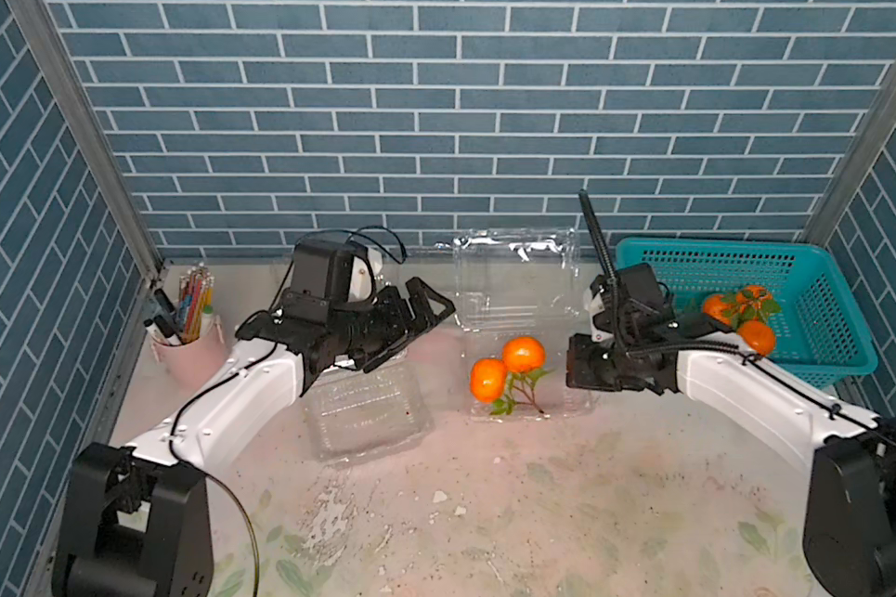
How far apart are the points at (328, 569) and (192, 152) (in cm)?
67.7
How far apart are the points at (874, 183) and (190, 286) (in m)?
1.061
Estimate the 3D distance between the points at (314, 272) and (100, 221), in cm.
61.5
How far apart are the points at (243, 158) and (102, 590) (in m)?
0.775
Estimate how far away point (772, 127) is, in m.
1.062
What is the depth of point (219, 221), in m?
1.206
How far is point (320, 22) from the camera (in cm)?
93.2
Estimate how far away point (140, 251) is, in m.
1.216
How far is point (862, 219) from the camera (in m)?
1.107
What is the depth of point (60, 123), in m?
1.006
